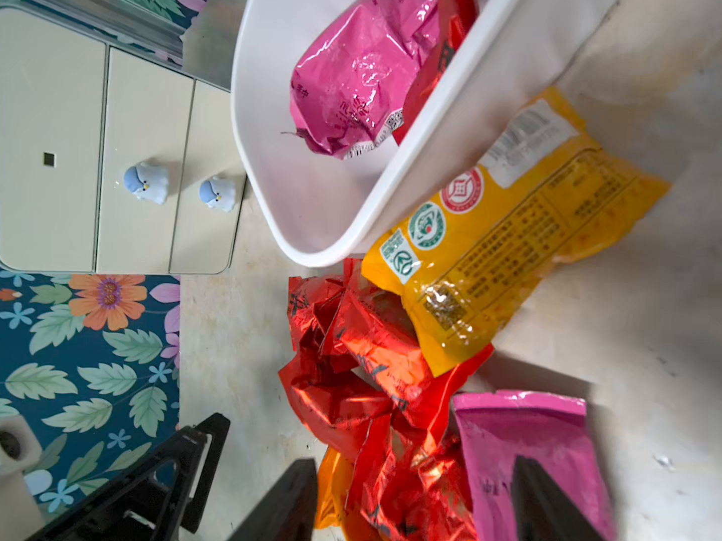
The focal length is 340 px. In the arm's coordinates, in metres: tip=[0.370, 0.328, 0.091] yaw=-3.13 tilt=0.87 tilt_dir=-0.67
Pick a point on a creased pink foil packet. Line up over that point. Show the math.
Creased pink foil packet: at (513, 424)
Spot straight below the gripper: (492, 428)
Gap right in the image ≈ 0.006 m
Gap up in the image ≈ 0.002 m
Image right, in the arm's axes = (cos(yaw), sin(yaw)) = (cos(-3.13), sin(-3.13)) = (-1.000, -0.012)
Image up, in the arm's axes = (-sin(yaw), cos(yaw)) = (0.012, -1.000)
Move = gap right × image right + gap up × image up = 0.006 × (-1.000, -0.012) + 0.002 × (0.012, -1.000) = (-0.006, -0.002) m
Target = tip + move = (0.370, 0.328) + (-0.006, -0.002) = (0.364, 0.326) m
Length of the move = √((-0.006)² + (-0.002)²) = 0.006 m
Lined up to begin with (within 0.02 m)? 0.006 < 0.02, so yes
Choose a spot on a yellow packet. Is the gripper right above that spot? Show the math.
Yellow packet: at (550, 199)
Spot straight below the gripper: (492, 428)
Gap right in the image ≈ 0.030 m
Gap up in the image ≈ 0.077 m
Image right, in the arm's axes = (cos(yaw), sin(yaw)) = (cos(-3.13), sin(-3.13)) = (-1.000, -0.012)
Image up, in the arm's axes = (-sin(yaw), cos(yaw)) = (0.012, -1.000)
Move = gap right × image right + gap up × image up = 0.030 × (-1.000, -0.012) + 0.077 × (0.012, -1.000) = (-0.029, -0.077) m
Target = tip + move = (0.370, 0.328) + (-0.029, -0.077) = (0.341, 0.251) m
Length of the move = √((-0.029)² + (-0.077)²) = 0.082 m
Lined up (within 0.02 m)? 0.082 ≥ 0.02, so no
